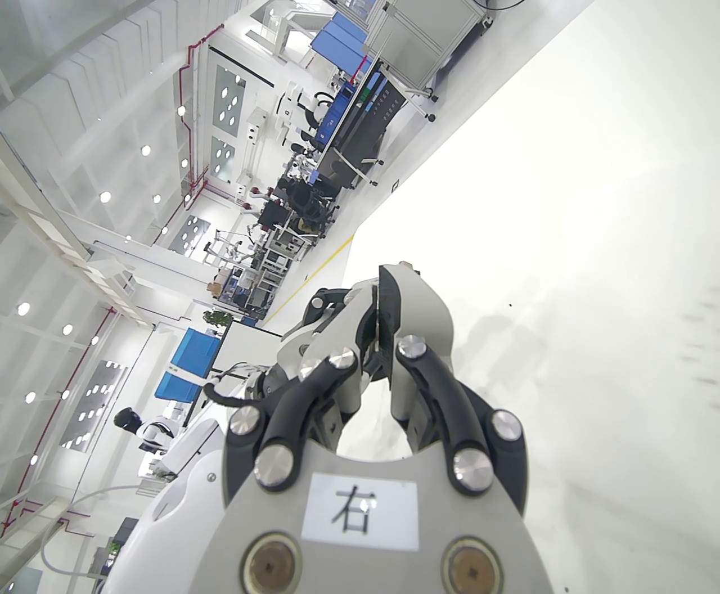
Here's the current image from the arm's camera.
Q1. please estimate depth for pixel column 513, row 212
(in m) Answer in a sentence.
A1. That's 0.26 meters.

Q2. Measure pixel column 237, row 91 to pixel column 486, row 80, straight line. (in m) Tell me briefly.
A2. Around 4.97 meters.

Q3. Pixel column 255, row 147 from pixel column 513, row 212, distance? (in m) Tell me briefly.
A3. Approximately 6.08 meters.

